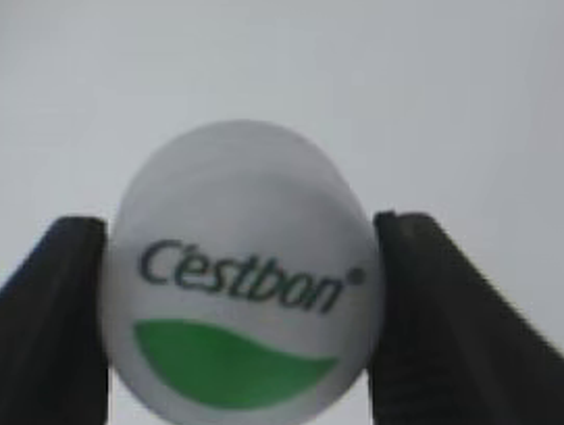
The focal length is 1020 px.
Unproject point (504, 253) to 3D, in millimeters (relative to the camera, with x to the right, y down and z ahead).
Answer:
(71, 13, 334)

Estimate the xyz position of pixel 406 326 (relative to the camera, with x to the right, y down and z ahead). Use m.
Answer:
(0.012, 0.011, 0.102)

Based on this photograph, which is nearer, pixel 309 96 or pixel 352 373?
pixel 352 373

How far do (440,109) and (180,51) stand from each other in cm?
8.4

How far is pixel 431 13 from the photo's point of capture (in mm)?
314

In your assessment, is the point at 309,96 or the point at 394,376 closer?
the point at 394,376

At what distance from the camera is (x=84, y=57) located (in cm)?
31.6

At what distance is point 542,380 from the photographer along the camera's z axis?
8.6 cm

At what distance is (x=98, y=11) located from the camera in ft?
1.024

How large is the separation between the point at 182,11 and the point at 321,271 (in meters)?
0.221

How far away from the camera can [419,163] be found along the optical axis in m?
0.326

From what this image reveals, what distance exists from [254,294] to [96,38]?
0.224 meters

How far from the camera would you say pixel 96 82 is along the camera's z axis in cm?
31.8

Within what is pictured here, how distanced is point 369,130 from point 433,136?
2.1cm

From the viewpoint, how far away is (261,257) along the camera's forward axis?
4.13 inches

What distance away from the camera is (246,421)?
111 mm

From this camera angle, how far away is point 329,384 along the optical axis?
4.35 inches

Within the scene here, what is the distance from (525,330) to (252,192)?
0.095ft

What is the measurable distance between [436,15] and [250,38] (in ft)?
0.191

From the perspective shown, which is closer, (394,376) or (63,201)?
(394,376)

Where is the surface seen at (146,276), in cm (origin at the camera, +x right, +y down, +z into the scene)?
(-1.4, 0.6, 10.5)
